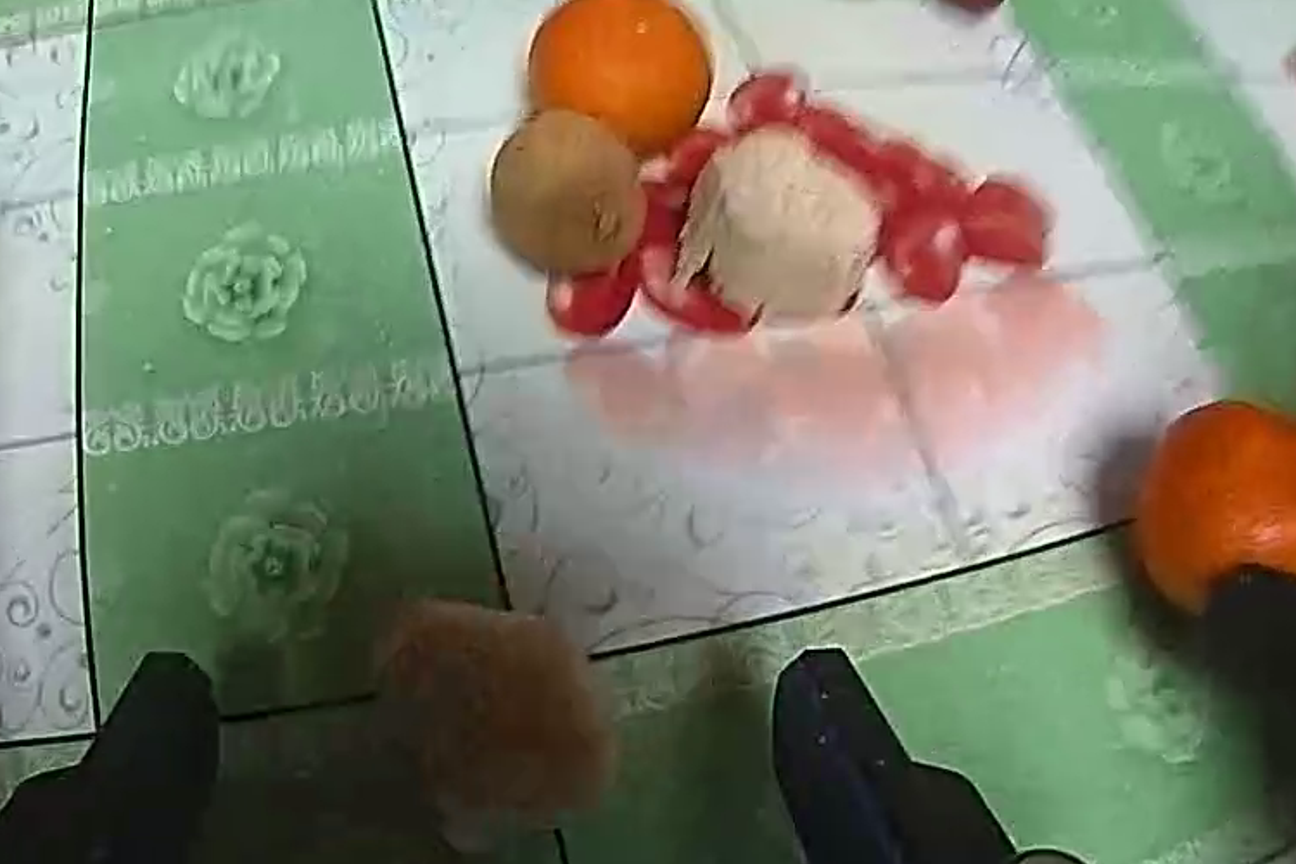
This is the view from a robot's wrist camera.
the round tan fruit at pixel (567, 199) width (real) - 23 millimetres
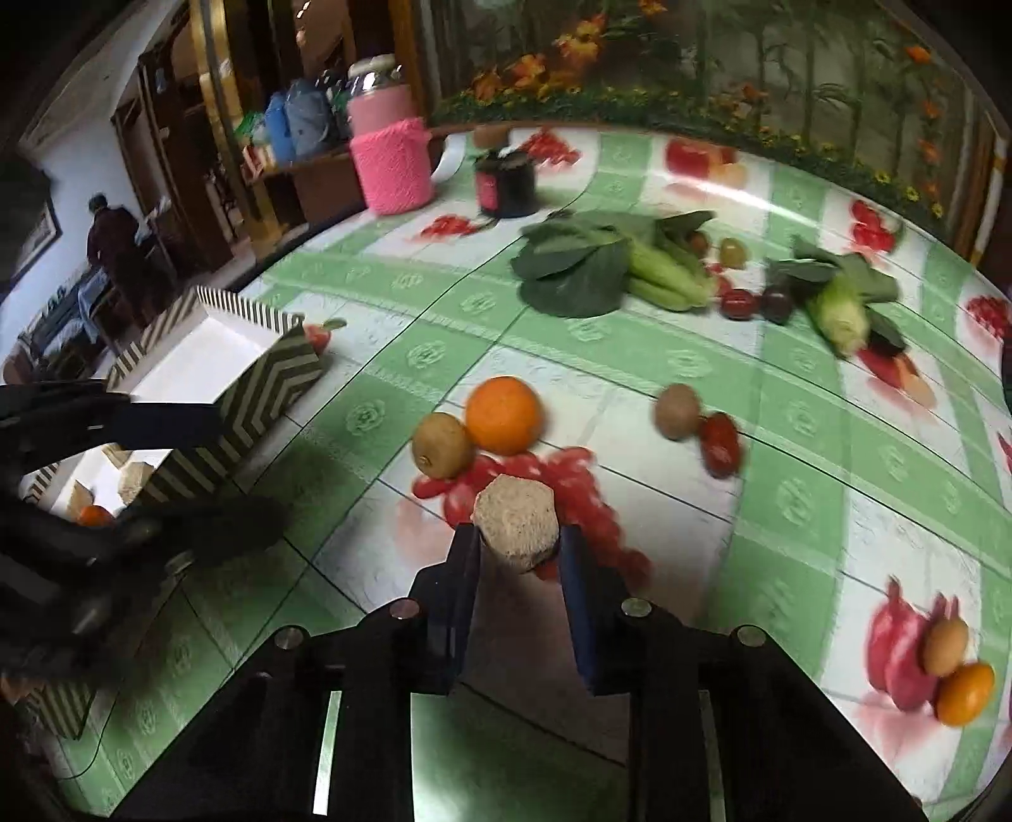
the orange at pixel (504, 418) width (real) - 29 millimetres
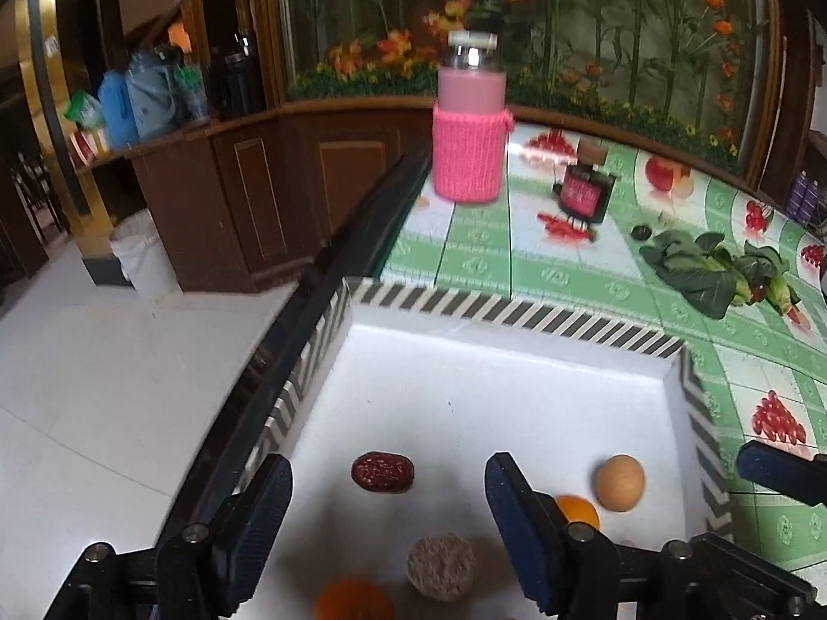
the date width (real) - 18 millimetres
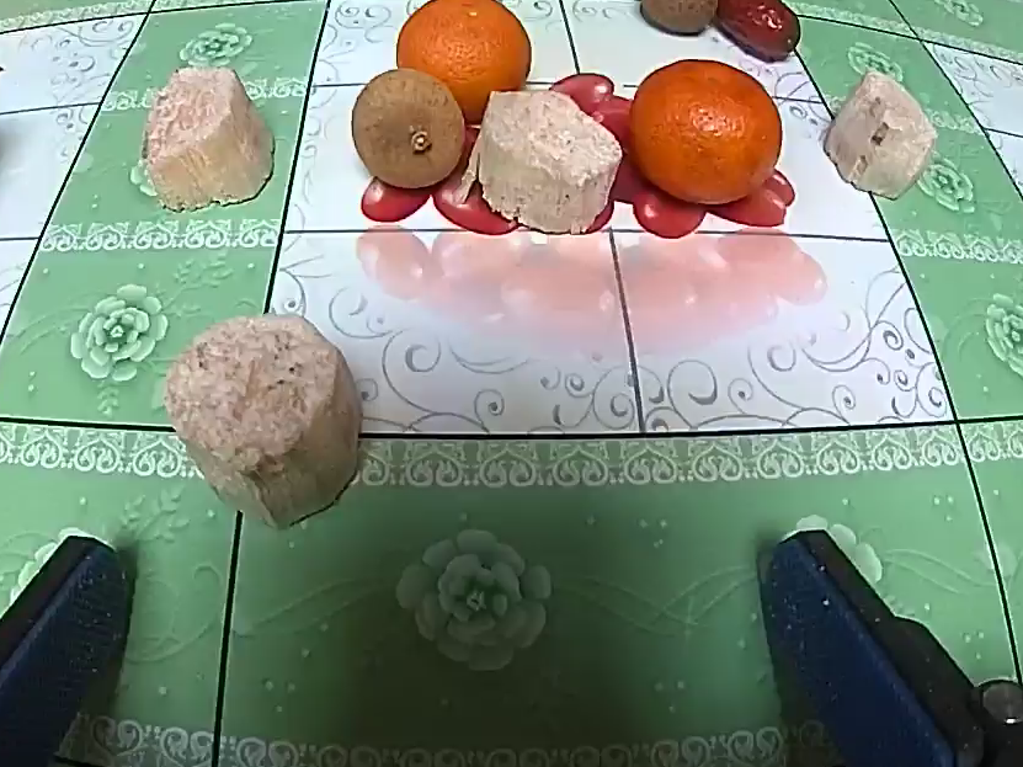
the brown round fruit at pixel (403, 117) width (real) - 22 millimetres
